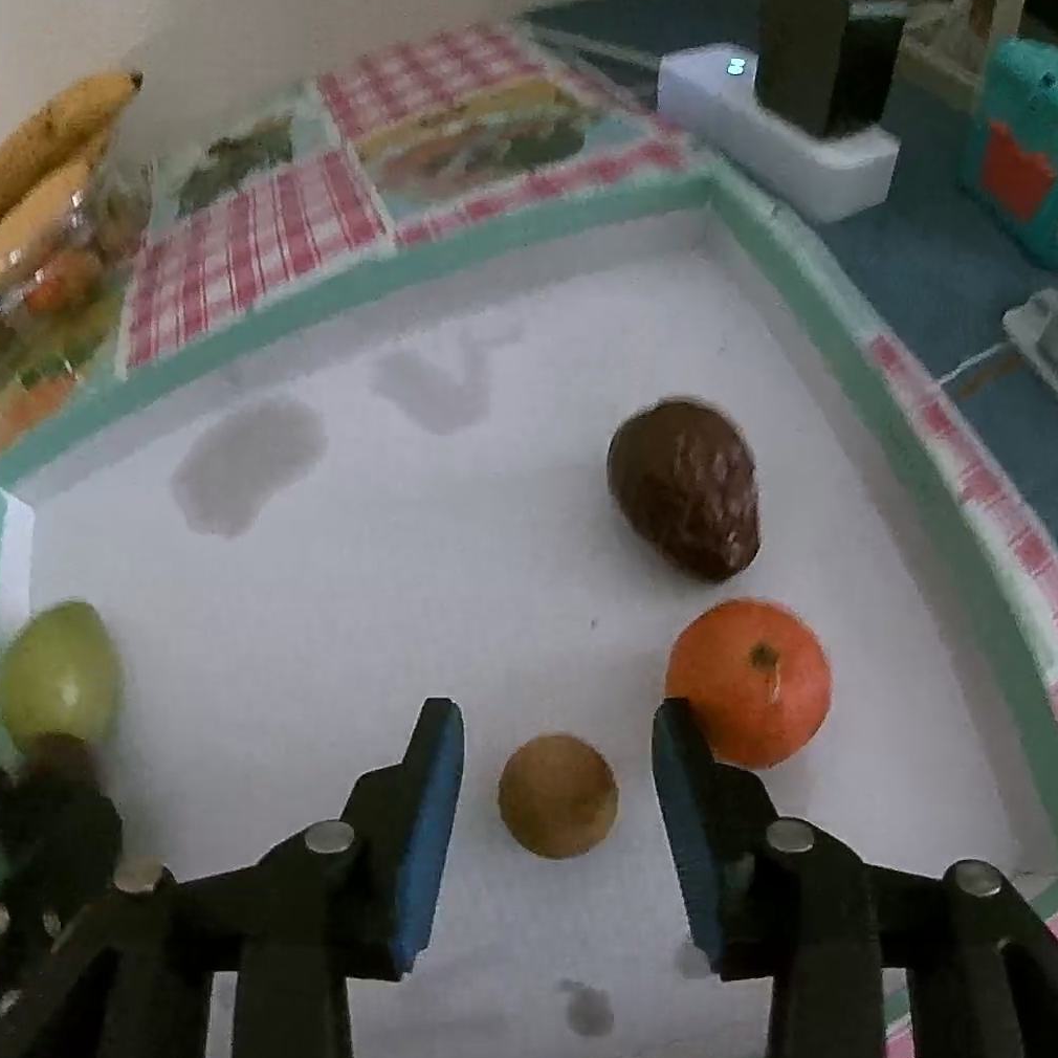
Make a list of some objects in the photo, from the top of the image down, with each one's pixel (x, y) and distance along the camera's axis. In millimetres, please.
- white power strip: [708, 91], 225 mm
- red fruit: [65, 279], 247 mm
- red fruit: [754, 678], 123 mm
- brown ball: [558, 795], 125 mm

